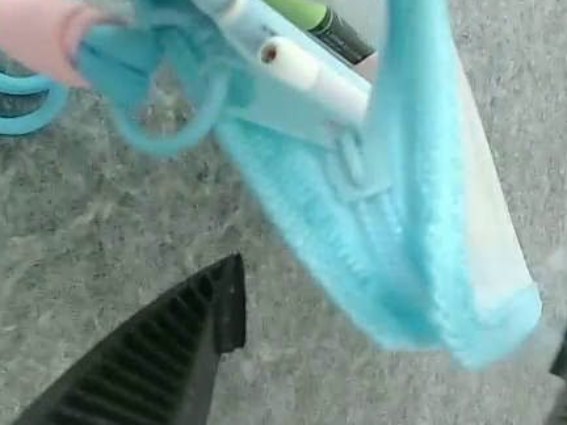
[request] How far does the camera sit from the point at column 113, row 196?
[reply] The point at column 113, row 196 is at a depth of 9.0 in.
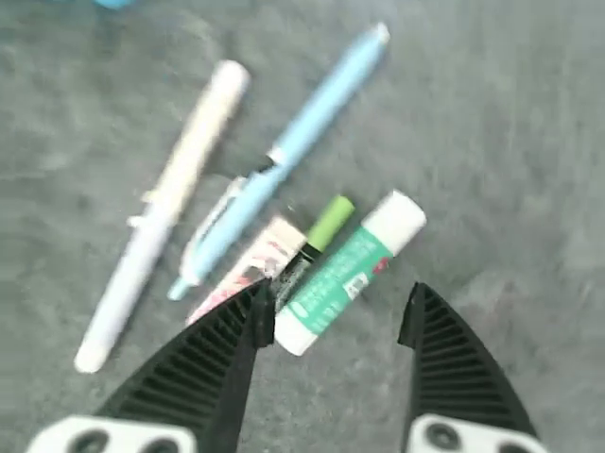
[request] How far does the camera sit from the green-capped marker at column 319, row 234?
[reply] The green-capped marker at column 319, row 234 is at a depth of 7.3 in.
